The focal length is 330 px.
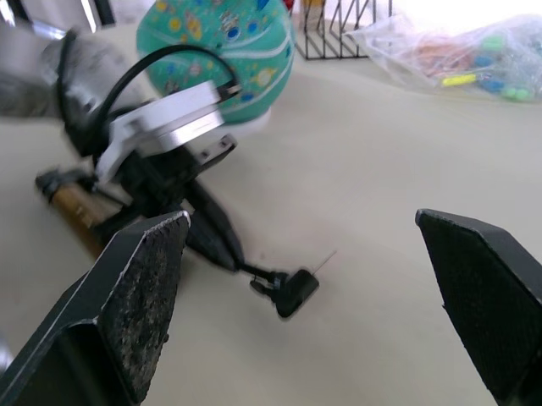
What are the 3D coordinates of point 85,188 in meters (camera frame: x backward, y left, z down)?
(-0.296, 0.165, -0.011)

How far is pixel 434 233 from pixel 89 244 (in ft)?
0.792

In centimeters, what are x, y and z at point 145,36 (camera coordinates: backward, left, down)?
(-36.0, 13.6, -17.8)

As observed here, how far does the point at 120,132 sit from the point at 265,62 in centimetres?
19.0

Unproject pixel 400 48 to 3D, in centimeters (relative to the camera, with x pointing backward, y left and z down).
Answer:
(-53.2, -20.8, -24.4)

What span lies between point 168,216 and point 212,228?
149 millimetres

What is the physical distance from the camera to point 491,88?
45.3cm

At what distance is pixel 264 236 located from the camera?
0.264 m

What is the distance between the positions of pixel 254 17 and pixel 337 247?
0.243 m

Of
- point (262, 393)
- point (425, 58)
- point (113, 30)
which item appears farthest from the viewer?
point (113, 30)

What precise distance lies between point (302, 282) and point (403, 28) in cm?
51.9

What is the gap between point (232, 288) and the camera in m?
0.228

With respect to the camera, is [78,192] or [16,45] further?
[78,192]

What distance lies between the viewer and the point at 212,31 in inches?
13.74

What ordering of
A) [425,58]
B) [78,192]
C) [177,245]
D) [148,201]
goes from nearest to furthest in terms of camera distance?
1. [177,245]
2. [148,201]
3. [78,192]
4. [425,58]

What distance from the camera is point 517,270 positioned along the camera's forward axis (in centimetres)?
6.4

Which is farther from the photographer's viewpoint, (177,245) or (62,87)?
(62,87)

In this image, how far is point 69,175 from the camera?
30.2cm

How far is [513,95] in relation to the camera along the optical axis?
44.1 centimetres

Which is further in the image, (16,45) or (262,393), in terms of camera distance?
(16,45)

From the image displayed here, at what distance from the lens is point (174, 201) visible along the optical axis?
0.227 metres

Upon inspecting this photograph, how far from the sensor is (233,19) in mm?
340

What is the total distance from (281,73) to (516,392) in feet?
1.119
